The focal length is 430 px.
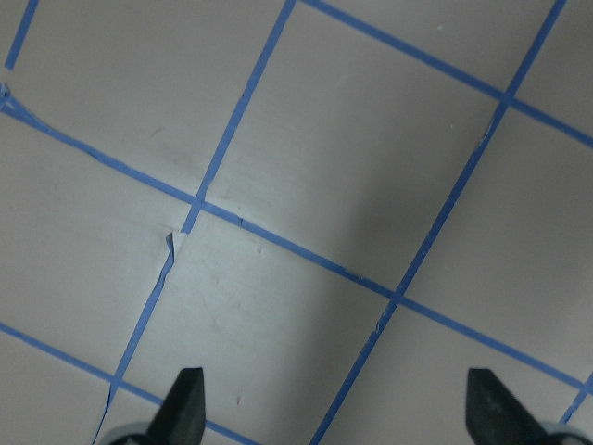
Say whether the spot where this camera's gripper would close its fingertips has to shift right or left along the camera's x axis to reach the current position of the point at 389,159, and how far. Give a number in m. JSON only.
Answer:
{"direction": "right", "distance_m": 0.082}

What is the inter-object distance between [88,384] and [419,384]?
0.389 meters

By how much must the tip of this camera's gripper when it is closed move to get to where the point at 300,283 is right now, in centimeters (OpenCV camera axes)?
(-1.2, 1.0, 31.8)

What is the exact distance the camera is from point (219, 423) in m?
0.510

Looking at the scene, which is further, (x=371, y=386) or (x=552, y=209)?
(x=371, y=386)

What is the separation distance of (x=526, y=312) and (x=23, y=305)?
572mm

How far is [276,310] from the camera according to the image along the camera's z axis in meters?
0.484

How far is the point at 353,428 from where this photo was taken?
19.90 inches

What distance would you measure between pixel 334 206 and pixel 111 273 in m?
0.262

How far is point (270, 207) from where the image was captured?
46.5 centimetres

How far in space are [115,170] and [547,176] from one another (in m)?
0.460

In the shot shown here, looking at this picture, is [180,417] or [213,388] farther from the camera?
[213,388]

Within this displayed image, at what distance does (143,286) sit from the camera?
485 mm

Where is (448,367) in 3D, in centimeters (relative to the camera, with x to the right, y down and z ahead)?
(16.9, 16.6, 48.8)

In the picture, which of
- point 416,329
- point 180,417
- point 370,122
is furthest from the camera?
point 416,329

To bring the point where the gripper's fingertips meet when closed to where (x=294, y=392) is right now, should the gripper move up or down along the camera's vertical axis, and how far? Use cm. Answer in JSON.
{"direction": "down", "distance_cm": 14.1}

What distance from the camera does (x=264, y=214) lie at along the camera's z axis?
18.37 inches

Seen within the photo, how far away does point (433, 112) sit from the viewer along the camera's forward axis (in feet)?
1.451

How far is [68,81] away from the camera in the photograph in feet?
1.475

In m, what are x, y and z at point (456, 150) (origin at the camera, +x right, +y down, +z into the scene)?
(0.163, -0.074, 0.448)

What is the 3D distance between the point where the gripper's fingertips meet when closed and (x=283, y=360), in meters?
0.350

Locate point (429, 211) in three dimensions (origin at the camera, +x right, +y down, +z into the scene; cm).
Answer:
(13.8, -1.1, 46.0)

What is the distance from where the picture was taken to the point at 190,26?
436 millimetres

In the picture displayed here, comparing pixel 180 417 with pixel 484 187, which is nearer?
pixel 180 417

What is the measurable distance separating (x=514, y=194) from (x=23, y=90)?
0.532 meters

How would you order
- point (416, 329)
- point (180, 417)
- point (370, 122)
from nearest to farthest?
point (180, 417) → point (370, 122) → point (416, 329)

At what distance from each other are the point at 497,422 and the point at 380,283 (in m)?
0.355
